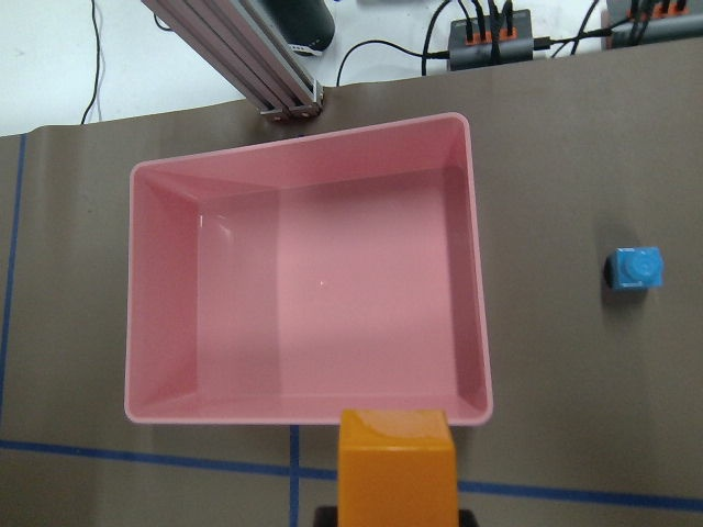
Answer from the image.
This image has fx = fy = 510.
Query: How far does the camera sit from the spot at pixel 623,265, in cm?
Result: 42 centimetres.
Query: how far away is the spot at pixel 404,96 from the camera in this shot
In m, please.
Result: 0.53 metres.
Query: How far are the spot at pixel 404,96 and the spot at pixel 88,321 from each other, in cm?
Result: 45 centimetres.
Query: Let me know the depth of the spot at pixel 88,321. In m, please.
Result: 0.61 metres.
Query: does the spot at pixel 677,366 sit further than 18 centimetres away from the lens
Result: Yes.
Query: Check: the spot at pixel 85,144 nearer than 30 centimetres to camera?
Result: No.
